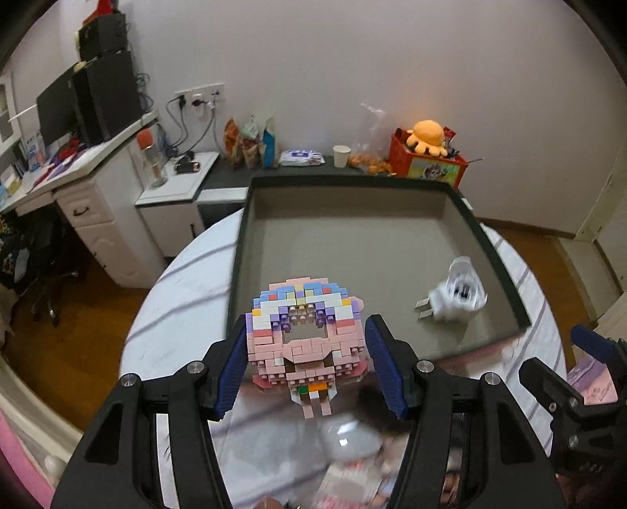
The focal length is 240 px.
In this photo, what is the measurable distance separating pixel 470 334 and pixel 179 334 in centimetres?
30.6

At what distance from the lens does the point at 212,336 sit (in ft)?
0.693

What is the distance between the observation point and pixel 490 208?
131.4 cm

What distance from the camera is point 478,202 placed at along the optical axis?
1.277 meters

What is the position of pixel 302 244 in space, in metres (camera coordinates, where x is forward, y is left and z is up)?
(0.288, 0.007, 0.016)

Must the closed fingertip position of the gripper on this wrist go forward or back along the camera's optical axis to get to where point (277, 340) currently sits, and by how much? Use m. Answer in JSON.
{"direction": "back", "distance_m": 0.031}

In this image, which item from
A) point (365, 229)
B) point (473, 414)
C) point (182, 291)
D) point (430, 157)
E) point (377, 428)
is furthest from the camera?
point (430, 157)

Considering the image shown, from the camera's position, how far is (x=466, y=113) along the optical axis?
0.846 meters

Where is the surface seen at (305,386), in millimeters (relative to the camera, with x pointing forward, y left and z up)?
(90, 1, -53)

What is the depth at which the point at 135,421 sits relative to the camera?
1.70 inches

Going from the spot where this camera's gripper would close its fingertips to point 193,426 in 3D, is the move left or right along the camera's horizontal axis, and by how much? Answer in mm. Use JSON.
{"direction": "left", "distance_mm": 30}

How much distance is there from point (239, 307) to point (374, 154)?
104.6cm

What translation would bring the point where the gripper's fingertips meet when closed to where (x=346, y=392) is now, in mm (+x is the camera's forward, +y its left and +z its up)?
(51, -33, -80)

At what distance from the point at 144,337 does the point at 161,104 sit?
45.77 inches

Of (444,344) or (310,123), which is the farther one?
(310,123)

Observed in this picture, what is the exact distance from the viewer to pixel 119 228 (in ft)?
2.384

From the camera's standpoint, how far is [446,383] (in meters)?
0.062

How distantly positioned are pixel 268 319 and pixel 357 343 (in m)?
0.039

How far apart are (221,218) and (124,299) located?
74.0cm

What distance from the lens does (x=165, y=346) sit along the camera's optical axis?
19.9 cm

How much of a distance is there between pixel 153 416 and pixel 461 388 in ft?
0.350

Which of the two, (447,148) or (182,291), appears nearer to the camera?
(182,291)

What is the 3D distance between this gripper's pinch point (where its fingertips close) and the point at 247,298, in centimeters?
10.3

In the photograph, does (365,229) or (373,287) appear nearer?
(373,287)

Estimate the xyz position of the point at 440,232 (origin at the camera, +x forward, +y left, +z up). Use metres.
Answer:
(0.311, -0.191, 0.036)

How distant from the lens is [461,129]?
917 mm

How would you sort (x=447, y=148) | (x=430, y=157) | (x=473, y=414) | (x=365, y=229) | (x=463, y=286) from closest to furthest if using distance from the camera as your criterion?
1. (x=473, y=414)
2. (x=463, y=286)
3. (x=365, y=229)
4. (x=430, y=157)
5. (x=447, y=148)
